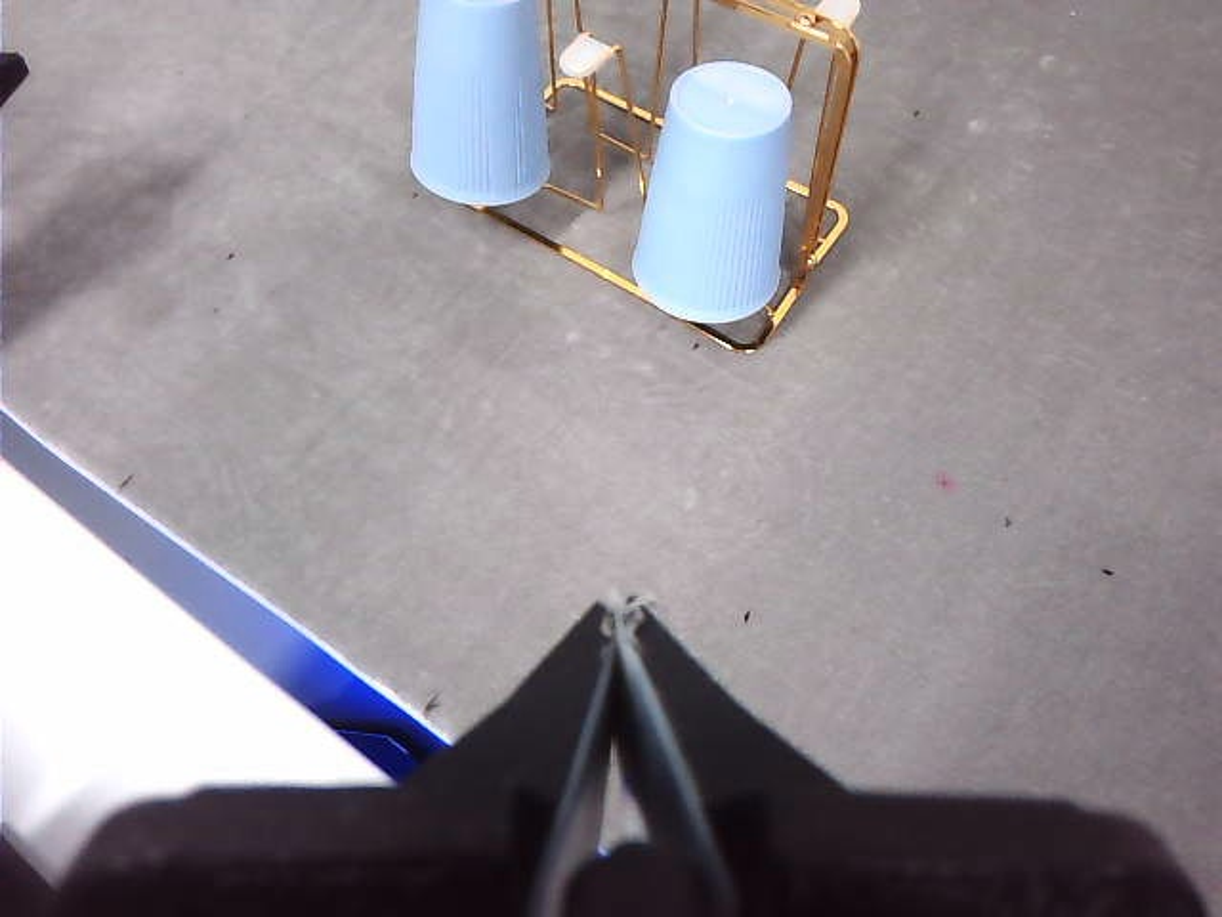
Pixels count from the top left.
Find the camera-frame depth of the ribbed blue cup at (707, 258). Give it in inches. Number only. 16.8
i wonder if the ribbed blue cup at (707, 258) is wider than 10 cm no
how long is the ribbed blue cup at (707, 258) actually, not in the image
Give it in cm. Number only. 12.4
